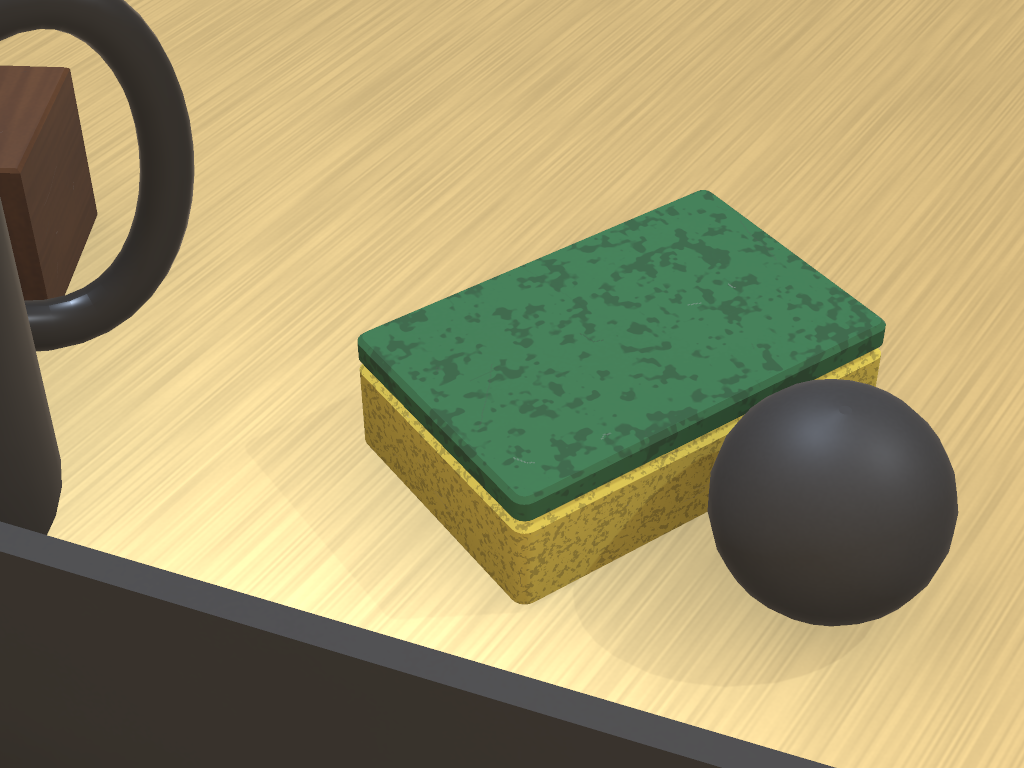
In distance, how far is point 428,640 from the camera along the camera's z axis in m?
0.321

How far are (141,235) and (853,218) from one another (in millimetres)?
166

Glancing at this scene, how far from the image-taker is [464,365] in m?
0.334

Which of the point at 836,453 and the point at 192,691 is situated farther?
the point at 836,453

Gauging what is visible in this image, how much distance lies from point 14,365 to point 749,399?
131mm

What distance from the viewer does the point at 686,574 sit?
0.333 m

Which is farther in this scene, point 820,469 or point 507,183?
point 507,183

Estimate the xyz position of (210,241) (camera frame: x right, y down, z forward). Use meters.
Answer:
(-0.068, -0.032, 0.411)

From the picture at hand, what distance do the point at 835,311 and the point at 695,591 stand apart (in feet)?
0.200

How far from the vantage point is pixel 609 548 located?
0.330m

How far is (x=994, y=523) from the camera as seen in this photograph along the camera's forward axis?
0.342 meters

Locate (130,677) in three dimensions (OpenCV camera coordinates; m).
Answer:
(-0.051, 0.039, 0.242)

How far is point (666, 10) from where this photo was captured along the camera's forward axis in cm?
48.9

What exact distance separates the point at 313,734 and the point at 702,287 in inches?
5.80

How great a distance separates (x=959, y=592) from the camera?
1.080ft

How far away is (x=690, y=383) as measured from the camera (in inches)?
13.00

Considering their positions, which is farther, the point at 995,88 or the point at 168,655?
the point at 995,88

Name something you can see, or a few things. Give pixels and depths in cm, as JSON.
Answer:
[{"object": "sponge", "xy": [600, 385], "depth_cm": 33.0}]
